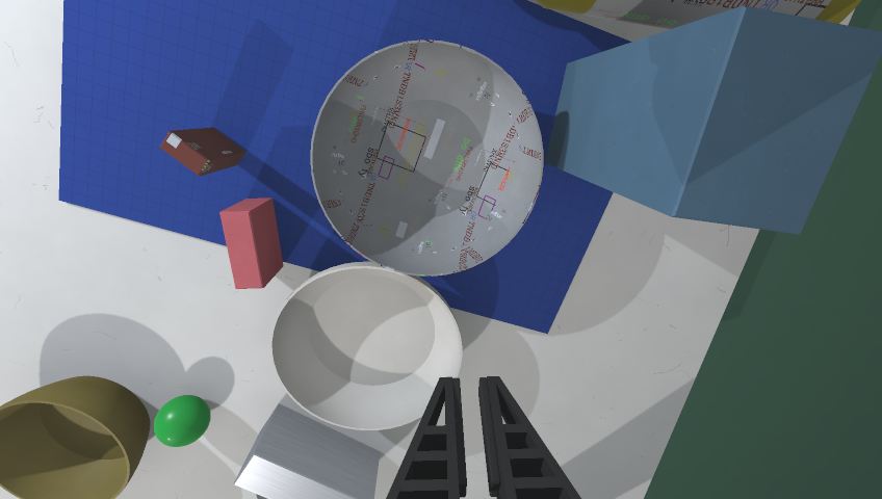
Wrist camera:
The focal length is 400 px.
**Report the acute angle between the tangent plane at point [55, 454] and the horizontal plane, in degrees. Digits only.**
69

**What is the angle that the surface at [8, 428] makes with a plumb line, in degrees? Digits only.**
14

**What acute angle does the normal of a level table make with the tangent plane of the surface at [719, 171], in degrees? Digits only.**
90

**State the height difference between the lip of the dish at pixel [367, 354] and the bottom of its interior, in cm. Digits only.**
3.1

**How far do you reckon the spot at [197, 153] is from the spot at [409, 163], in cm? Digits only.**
12.8

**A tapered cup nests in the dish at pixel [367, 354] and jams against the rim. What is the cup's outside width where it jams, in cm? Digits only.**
13.9

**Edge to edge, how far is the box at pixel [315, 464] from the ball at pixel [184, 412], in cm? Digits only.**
4.0

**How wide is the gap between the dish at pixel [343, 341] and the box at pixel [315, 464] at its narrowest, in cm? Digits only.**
3.7

